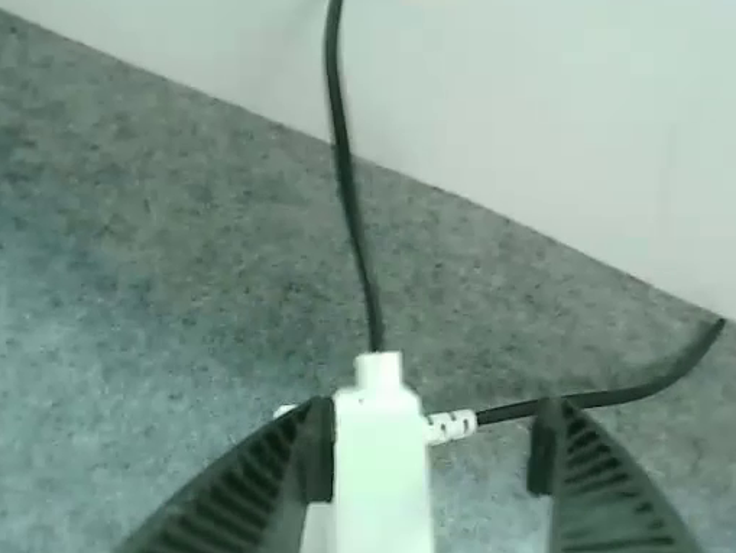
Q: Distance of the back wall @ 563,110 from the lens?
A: 22.6 cm
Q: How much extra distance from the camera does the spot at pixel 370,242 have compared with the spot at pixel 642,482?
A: 15.4 cm
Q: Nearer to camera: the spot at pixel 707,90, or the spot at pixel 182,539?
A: the spot at pixel 182,539
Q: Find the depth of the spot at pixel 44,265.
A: 21.7 cm
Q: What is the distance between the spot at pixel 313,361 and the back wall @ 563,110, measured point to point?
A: 12.2 cm
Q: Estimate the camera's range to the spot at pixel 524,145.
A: 24.3 cm
